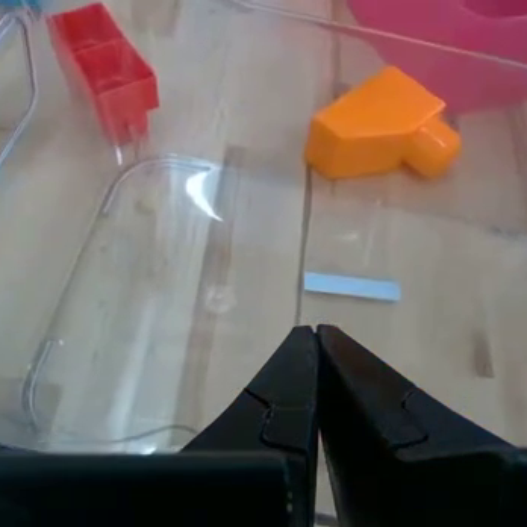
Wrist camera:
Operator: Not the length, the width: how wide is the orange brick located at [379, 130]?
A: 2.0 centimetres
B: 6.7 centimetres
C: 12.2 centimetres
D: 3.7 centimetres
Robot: B: 6.7 centimetres
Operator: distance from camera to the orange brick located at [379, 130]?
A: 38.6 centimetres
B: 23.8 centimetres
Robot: B: 23.8 centimetres
